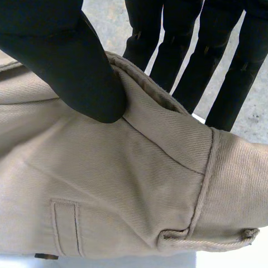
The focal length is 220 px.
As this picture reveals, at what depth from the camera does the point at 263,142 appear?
1.847ft

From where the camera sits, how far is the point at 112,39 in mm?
701

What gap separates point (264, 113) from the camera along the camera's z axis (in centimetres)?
54.2

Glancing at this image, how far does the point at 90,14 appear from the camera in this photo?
0.716 meters

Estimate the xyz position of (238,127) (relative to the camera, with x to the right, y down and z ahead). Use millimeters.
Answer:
(287, -18, 584)

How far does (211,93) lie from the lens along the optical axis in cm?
59.6

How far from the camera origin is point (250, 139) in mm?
577

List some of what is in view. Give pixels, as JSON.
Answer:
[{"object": "narrow pocket welt", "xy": [64, 229]}, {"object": "cloth", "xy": [139, 184]}]

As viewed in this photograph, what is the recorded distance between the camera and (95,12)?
2.311 ft

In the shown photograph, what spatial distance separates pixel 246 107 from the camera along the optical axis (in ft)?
1.839
